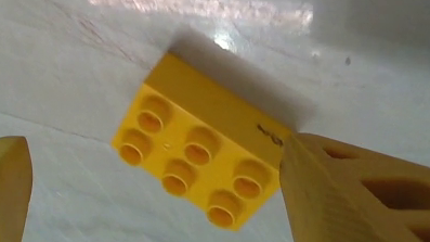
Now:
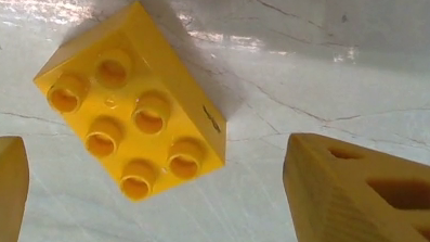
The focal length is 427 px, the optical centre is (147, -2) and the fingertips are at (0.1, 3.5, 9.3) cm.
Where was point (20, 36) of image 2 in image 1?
[73, 72]
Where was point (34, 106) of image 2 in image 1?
[90, 129]
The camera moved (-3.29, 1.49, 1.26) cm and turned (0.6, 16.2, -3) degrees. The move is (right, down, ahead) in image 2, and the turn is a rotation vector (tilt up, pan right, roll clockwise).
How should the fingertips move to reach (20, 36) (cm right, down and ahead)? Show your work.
Same point in image 1: (73, 72)
Lens distortion: small
Without the rotation = (73, 72) rotated by (-0.6, -16.2, 3) degrees = (-66, 76)
Disparity in x = -66 - 20 = -86 px
Pixels from centre = -66 - 147 = -213 px
Depth = (focal length * move right - pixels from centre * move ahead) / disparity = (427 * (-3.29) - (-213) * 1.26) / (-86) = (-1404.83 - (-268.38)) / (-86) = -1136.45 / (-86) = 13.2 cm
Right of the camera = (x - centre x) * depth / focal length = (20 - 147) * 13.2 / 427 = -3.9 cm
Down from the camera = (y - centre y) * depth / focal length = (36 - (-2)) * 13.2 / 427 = 1.2 cm
Offset = (right, down, depth) - fingertips = (-3.9, 1.2, 13.2) - (0.1, 3.5, 9.3) = (-4.0, -2.3, 3.9) cm
Between the fingers? no
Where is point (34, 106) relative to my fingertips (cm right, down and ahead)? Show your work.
Same point in image 1: (90, 129)
Lens distortion: small
Without the rotation = (90, 129) rotated by (-0.6, -16.2, 3) degrees = (-50, 139)
Disparity in x = -50 - 34 = -84 px
Pixels from centre = -50 - 147 = -197 px
Depth = (focal length * move right - pixels from centre * move ahead) / disparity = (427 * (-3.29) - (-197) * 1.26) / (-84) = (-1404.83 - (-248.22)) / (-84) = -1156.61 / (-84) = 13.8 cm
Right of the camera = (x - centre x) * depth / focal length = (34 - 147) * 13.8 / 427 = -3.7 cm
Down from the camera = (y - centre y) * depth / focal length = (106 - (-2)) * 13.8 / 427 = 3.5 cm
Offset = (right, down, depth) - fingertips = (-3.7, 3.5, 13.8) - (0.1, 3.5, 9.3) = (-3.8, 0.0, 4.5) cm
Between the fingers? no
